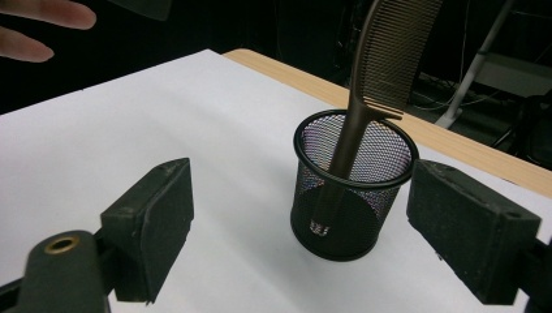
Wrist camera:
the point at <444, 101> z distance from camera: 1727 mm
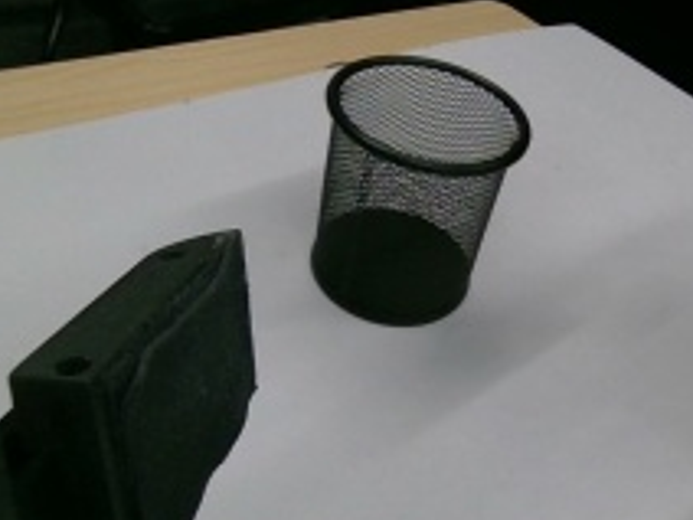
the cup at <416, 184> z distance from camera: 287 mm
